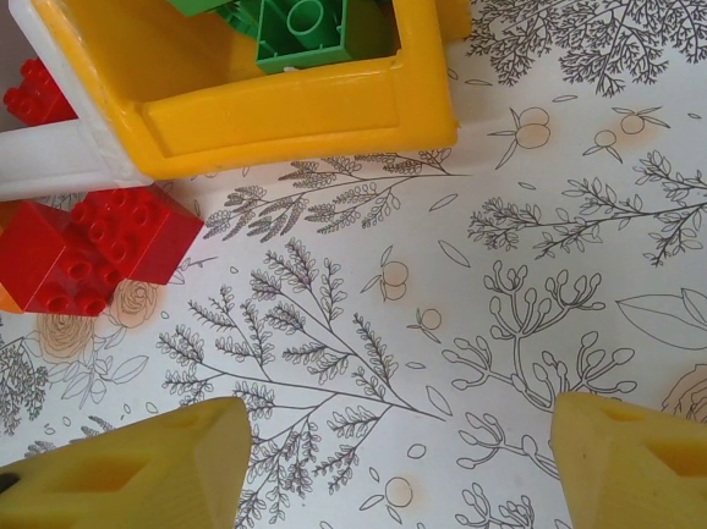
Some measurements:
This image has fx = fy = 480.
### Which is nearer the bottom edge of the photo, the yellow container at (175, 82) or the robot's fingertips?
the robot's fingertips

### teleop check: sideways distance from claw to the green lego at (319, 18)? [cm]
left 2.4

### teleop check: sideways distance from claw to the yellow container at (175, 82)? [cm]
left 8.4

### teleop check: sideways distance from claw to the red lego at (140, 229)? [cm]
left 10.1

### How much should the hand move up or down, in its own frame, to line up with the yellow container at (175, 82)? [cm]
up 4.8

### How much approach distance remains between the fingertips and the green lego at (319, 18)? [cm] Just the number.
9.2

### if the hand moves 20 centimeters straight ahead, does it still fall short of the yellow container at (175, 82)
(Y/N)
N

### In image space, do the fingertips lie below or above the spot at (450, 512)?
above

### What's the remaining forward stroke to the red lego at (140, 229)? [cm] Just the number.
10.2

